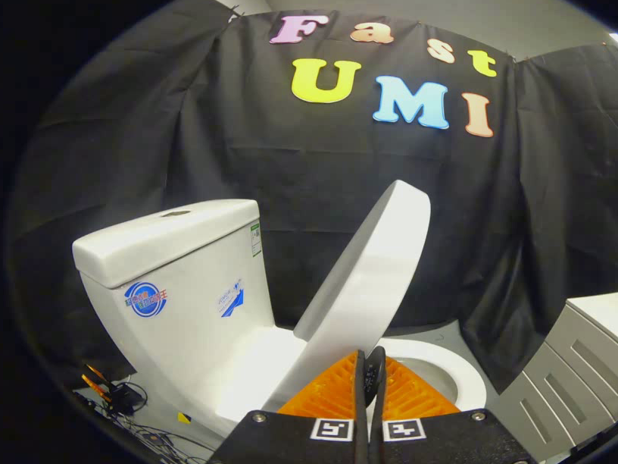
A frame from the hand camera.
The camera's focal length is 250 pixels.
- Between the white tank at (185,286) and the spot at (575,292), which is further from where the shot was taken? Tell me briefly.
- The spot at (575,292) is farther.
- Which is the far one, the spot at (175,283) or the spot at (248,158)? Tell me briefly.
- The spot at (248,158) is farther.
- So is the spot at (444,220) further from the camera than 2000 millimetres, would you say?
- no
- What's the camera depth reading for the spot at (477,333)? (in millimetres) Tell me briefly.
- Depth: 883 millimetres.
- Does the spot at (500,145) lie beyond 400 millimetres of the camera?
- yes
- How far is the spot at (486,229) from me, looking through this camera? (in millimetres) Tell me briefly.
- It's 969 millimetres away.
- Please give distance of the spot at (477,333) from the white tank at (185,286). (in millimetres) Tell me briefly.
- Just about 1222 millimetres.
